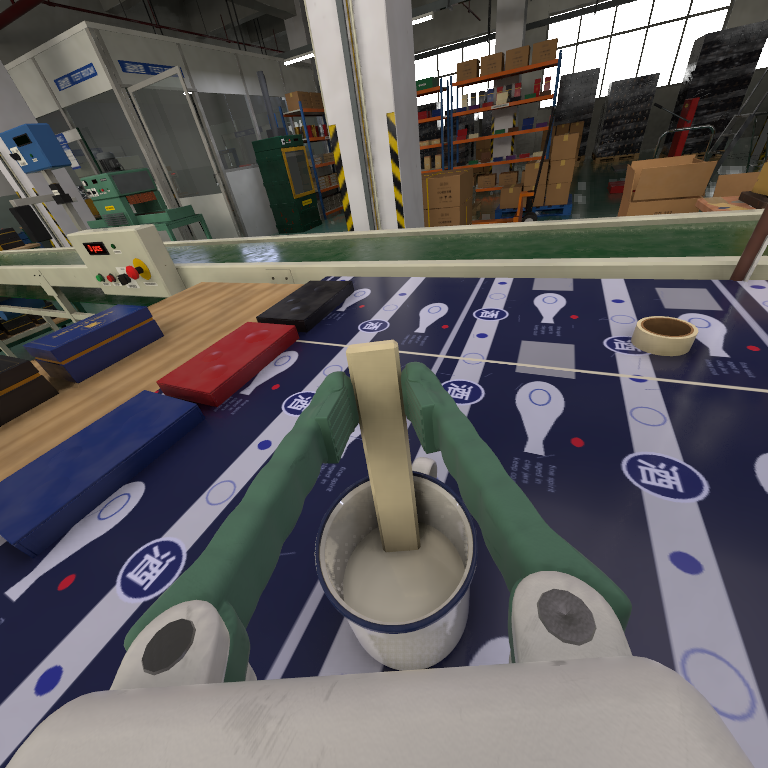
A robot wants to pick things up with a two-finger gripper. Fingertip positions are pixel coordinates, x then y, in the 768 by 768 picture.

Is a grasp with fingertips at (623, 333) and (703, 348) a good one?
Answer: Yes

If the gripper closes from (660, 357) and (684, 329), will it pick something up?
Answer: Yes

